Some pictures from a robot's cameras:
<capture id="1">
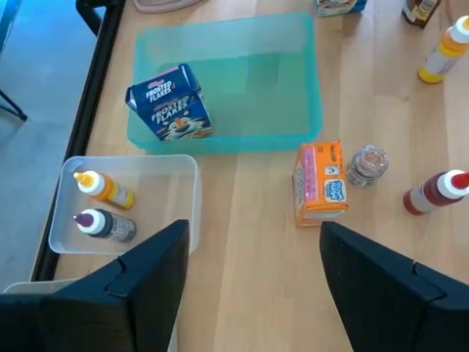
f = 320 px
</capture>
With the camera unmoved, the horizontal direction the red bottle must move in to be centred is left.
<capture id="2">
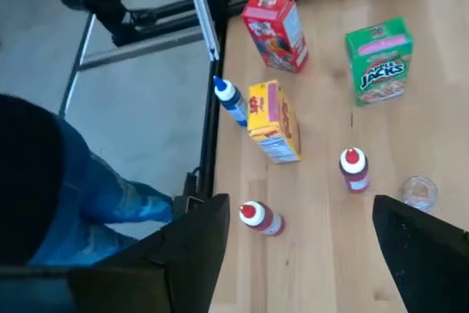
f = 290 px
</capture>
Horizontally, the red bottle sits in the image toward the right.
